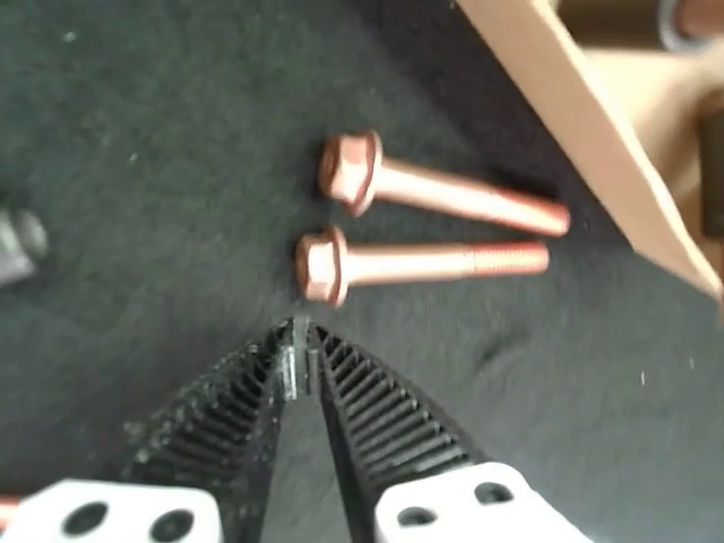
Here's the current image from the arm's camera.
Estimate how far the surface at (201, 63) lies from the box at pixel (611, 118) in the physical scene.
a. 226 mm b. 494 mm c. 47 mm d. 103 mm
d
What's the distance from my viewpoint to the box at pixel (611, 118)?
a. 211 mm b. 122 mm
b
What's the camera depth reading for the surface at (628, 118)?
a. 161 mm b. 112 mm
a
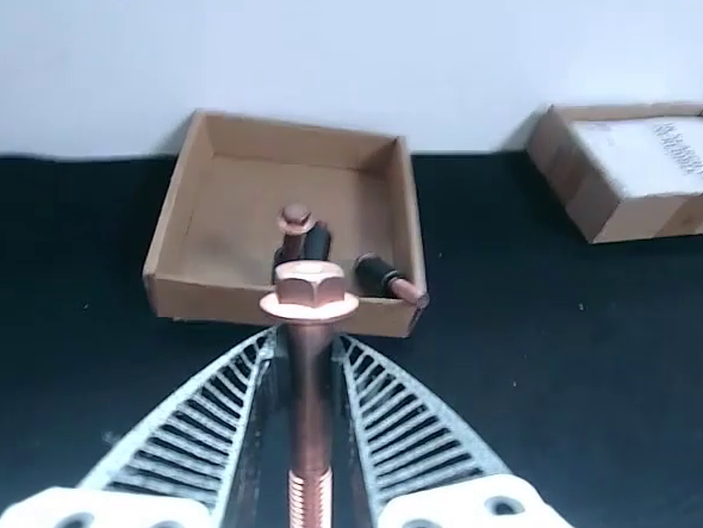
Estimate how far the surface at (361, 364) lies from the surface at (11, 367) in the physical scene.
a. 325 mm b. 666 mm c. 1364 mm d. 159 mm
a
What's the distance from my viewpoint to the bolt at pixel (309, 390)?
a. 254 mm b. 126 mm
b
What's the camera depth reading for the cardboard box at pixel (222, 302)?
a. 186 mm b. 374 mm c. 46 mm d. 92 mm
b
